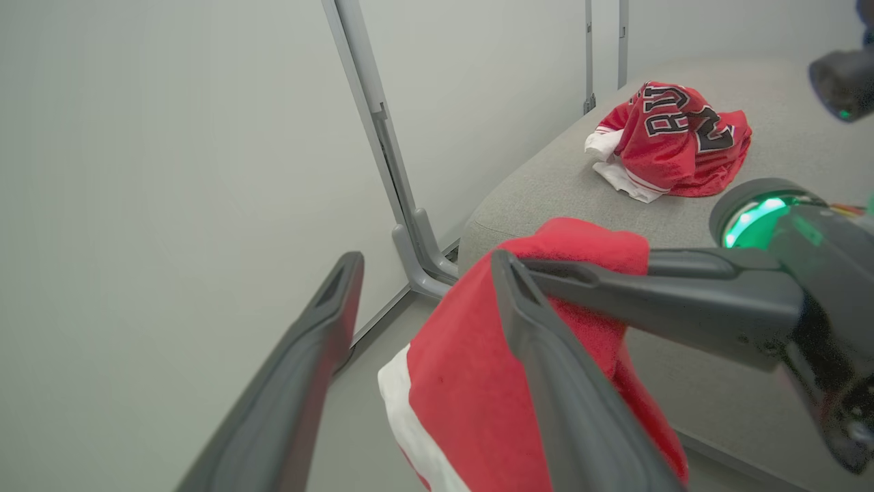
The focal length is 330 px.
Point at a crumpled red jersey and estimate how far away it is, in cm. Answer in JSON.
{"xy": [672, 139], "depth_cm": 37.0}
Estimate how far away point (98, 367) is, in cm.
41.5
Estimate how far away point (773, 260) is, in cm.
9.5
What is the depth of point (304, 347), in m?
0.072
